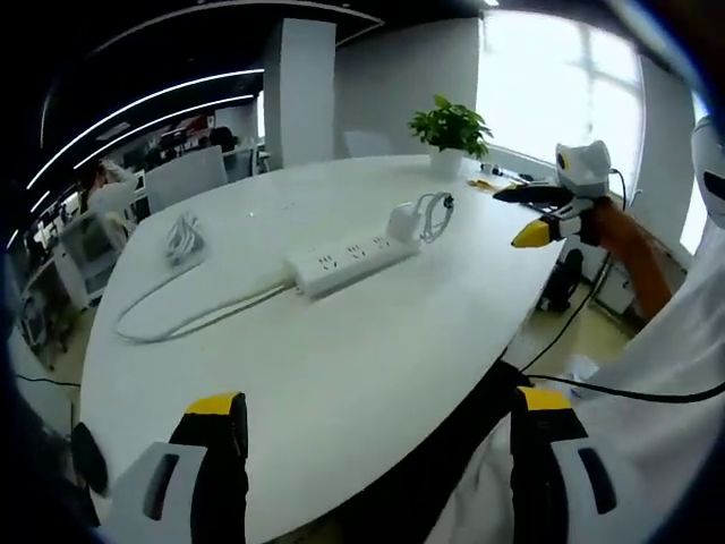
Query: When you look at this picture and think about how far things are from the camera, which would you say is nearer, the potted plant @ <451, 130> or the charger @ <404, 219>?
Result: The charger.
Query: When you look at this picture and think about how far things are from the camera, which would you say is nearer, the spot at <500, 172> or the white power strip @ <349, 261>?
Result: The white power strip @ <349, 261>.
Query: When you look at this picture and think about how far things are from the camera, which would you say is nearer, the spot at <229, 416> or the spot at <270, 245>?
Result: The spot at <229, 416>.
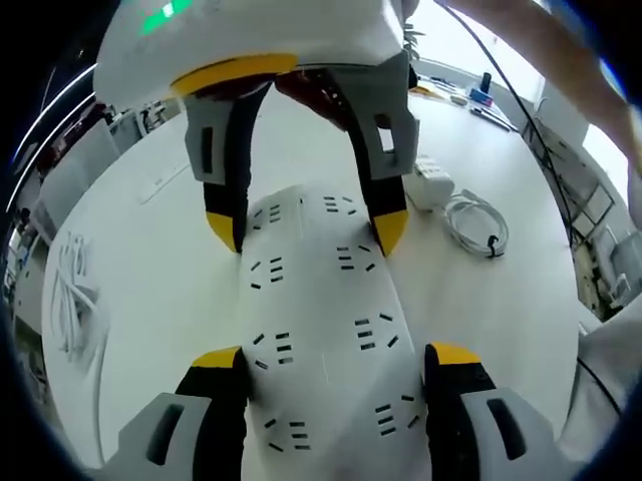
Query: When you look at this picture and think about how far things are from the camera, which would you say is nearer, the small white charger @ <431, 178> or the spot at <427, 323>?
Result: The spot at <427, 323>.
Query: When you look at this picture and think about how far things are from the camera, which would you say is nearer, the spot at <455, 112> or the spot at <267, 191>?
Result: The spot at <267, 191>.
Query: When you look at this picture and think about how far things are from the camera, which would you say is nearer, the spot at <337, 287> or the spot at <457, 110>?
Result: The spot at <337, 287>.
